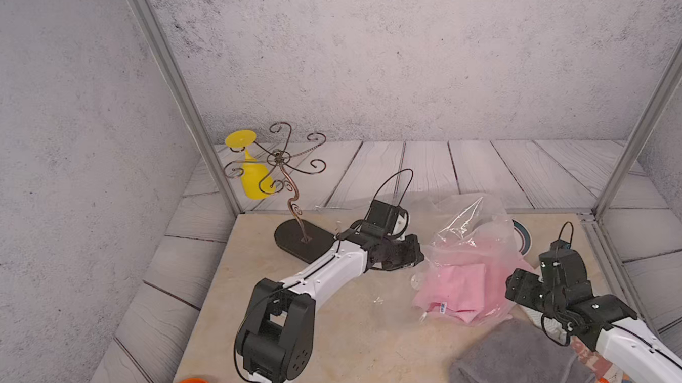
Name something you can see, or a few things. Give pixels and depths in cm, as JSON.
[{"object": "brown wire jewellery stand", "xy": [280, 157], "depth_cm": 92.0}, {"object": "grey folded towel", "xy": [516, 380], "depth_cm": 83.4}, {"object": "yellow plastic goblet", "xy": [255, 176], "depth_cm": 98.1}]
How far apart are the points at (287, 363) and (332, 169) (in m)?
0.730
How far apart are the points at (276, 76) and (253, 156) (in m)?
0.204
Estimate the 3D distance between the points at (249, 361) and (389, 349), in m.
0.440
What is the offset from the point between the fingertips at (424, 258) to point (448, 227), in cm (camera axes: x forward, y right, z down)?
3.9, 6.4, -7.7
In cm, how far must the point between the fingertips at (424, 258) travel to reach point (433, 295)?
12.3
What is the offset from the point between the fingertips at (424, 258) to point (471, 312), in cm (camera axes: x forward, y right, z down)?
-4.3, 10.8, 12.6
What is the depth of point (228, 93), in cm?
96.7
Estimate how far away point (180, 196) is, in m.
0.967
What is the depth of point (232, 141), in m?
0.940
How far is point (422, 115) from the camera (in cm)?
102.5
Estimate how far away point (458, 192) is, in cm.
122.0
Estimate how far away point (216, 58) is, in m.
0.905
